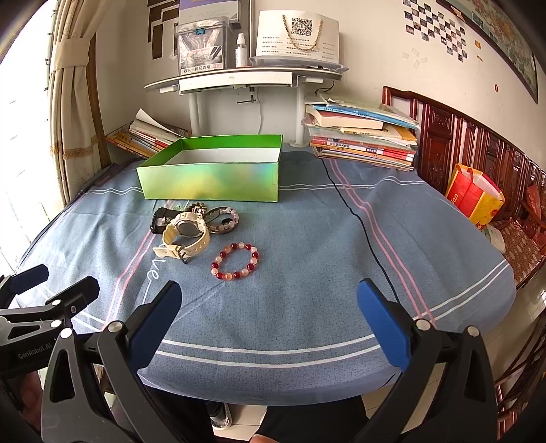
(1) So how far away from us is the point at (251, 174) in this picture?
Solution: It's roughly 0.333 m from the lens.
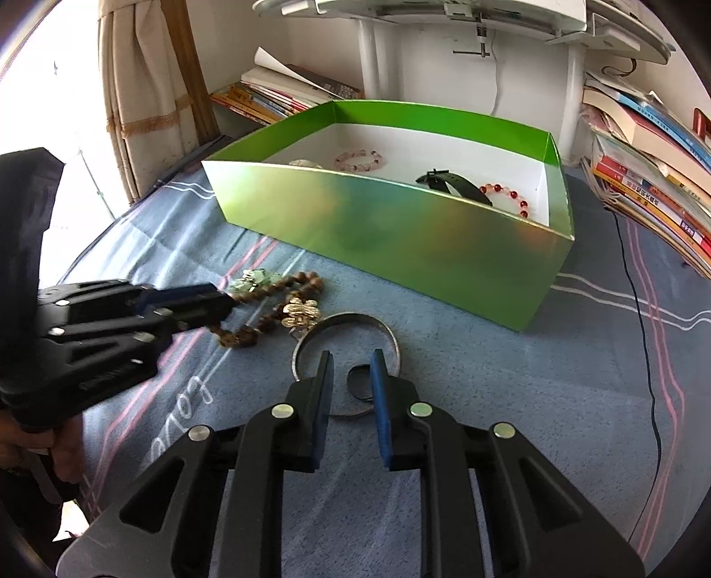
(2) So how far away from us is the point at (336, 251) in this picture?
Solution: It's roughly 0.188 m from the lens.
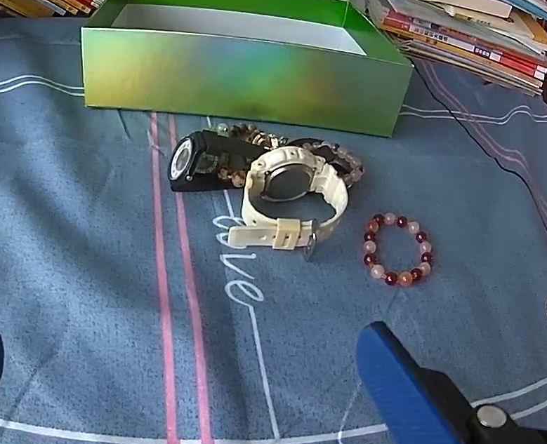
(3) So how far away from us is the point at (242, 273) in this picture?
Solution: It's roughly 0.237 m from the lens.
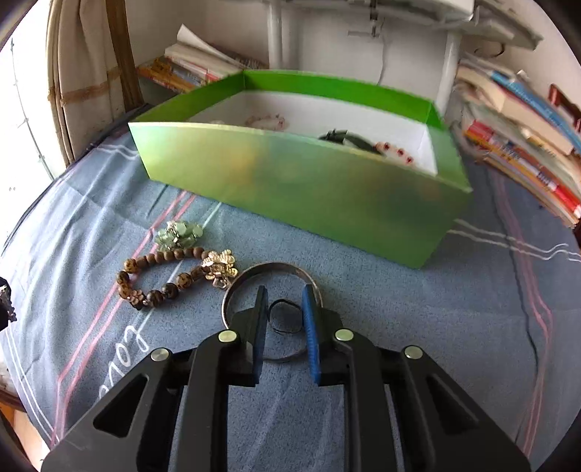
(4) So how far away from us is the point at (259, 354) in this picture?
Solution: It's roughly 0.077 m from the lens.
